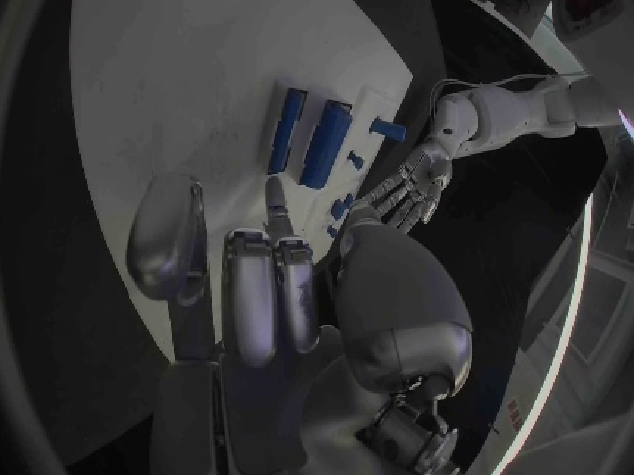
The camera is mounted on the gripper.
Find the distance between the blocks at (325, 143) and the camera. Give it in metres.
0.179 metres, roughly.
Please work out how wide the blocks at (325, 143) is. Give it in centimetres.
2.6 centimetres
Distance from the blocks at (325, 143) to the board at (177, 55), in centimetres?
Around 13.3 centimetres, point to point.
